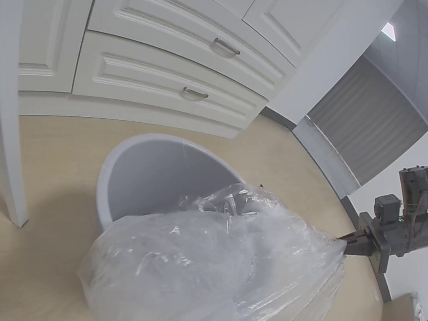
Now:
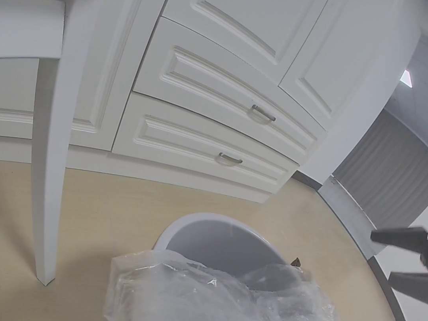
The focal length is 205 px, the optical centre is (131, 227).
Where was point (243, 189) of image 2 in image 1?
[211, 124]
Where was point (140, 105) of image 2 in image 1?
[97, 43]
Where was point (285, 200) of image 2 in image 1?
[257, 138]
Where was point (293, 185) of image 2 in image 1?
[265, 123]
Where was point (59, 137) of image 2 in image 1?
[7, 75]
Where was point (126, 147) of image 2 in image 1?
[86, 87]
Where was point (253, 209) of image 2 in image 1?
[222, 144]
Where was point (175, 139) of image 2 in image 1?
[136, 75]
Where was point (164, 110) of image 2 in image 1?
[122, 46]
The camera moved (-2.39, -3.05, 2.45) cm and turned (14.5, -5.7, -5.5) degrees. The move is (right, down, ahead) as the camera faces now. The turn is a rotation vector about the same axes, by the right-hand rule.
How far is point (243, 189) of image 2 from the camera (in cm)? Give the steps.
Same point in image 1: (211, 124)
Lens distortion: too large to triangulate
Depth ≈ 79.9 cm
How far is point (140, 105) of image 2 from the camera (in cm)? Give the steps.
Same point in image 1: (97, 43)
Lens distortion: too large to triangulate
Depth ≈ 46.8 cm
